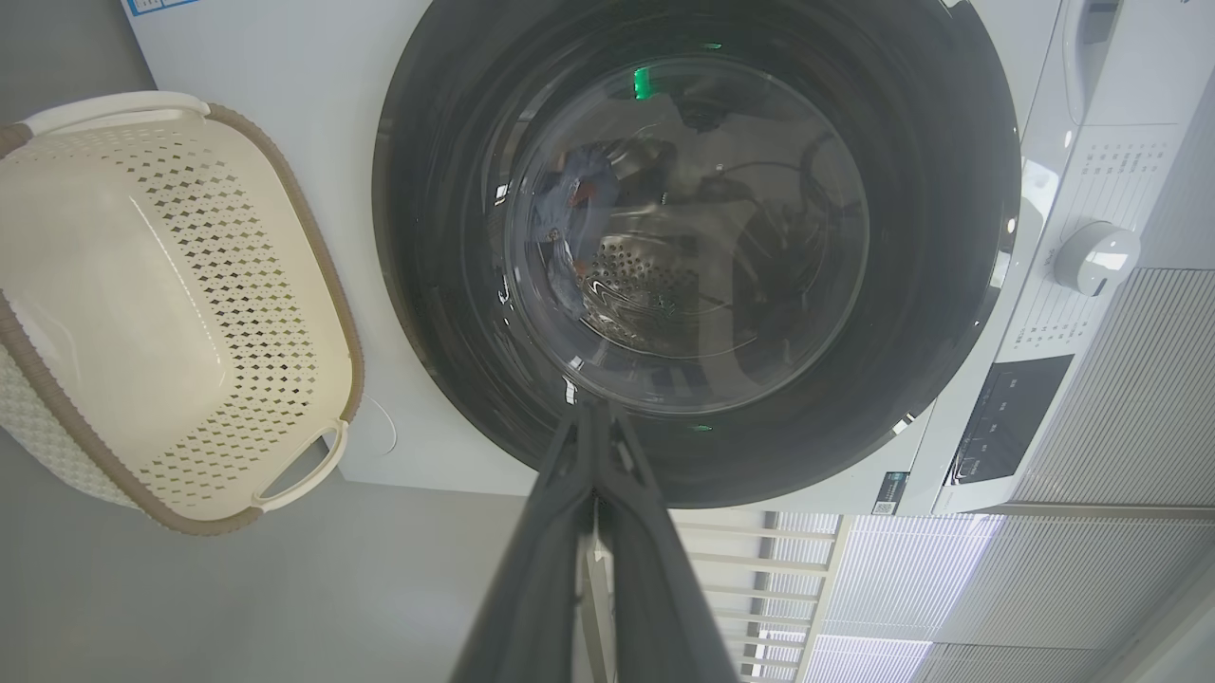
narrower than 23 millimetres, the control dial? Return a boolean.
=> false
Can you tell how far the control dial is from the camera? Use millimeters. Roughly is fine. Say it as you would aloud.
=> three hundred eleven millimetres
